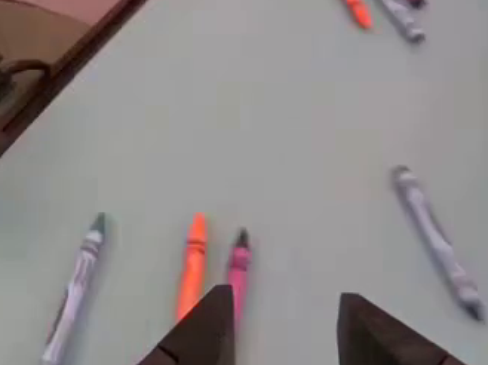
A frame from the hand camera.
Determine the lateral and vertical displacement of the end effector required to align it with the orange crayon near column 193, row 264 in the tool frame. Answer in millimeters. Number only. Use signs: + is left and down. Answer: 34, 31
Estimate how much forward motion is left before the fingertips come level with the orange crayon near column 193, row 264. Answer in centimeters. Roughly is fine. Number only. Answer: 9
